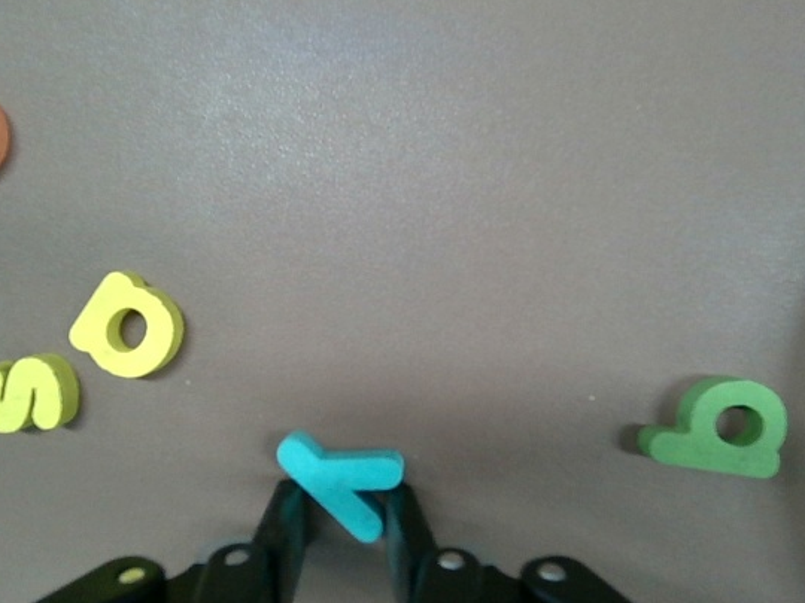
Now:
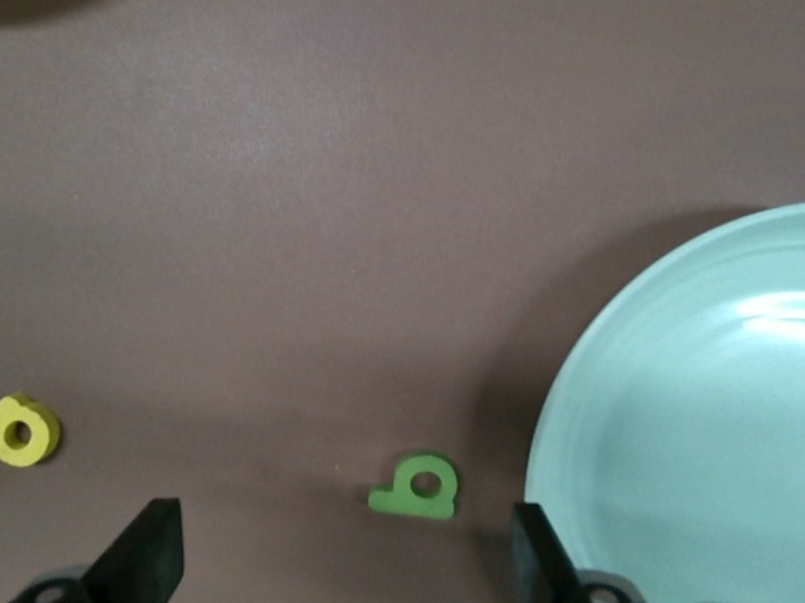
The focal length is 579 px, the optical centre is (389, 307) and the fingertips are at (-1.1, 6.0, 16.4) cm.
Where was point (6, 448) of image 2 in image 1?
[109, 349]
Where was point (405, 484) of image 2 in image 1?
[708, 424]
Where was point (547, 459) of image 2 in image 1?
out of view
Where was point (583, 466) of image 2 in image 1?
out of view
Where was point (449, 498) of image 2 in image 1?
[773, 446]
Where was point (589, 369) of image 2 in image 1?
out of view
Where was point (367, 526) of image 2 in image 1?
[645, 485]
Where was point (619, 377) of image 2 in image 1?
out of view
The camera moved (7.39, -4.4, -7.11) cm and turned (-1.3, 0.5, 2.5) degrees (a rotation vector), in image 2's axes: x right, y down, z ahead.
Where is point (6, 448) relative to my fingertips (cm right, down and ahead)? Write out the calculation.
In image 1: (109, 349)
Lens distortion: small
With the camera's turn undone = (109, 349) rotated by (1.3, -0.5, -2.5) degrees = (105, 348)
Disparity in y = 348 - 448 = -100 px
Pixels from centre = 348 - 307 = 41 px
Depth = (focal length · move down - pixels from centre · move ahead) / disparity = (579 · (-4.4) - 41 · (-7.11)) / (-100) = (-2547.6 - (-291.51)) / (-100) = -2256.09 / (-100) = 22.6 cm
Right of the camera ≈ -15.2 cm
Down from the camera ≈ 5.6 cm
From the fingertips = (right, down, depth) - fingertips = (-15.2, 5.6, 22.6) - (-1.1, 6.0, 16.4) = (-14.1, -0.4, 6.2) cm
Between the fingers? no
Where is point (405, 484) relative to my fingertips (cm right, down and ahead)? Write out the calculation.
In image 1: (708, 424)
Lens distortion: small
With the camera's turn undone = (708, 424) rotated by (1.3, -0.5, -2.5) degrees = (705, 396)
Disparity in x = 705 - 405 = 300 px
Pixels from centre = 705 - 389 = 316 px
Depth = (focal length · move right - pixels from centre · move ahead) / disparity = (579 · 7.39 - 316 · (-7.11)) / 300 = (4278.81 - (-2246.76)) / 300 = 6525.57 / 300 = 21.8 cm
Right of the camera = (x - centre x) · depth / focal length = (405 - 389) · 21.8 / 579 = 0.6 cm
Down from the camera = (y - centre y) · depth / focal length = (484 - 307) · 21.8 / 579 = 6.7 cm
From the fingertips = (right, down, depth) - fingertips = (0.6, 6.7, 21.8) - (-1.1, 6.0, 16.4) = (1.7, 0.7, 5.4) cm
Between the fingers? no
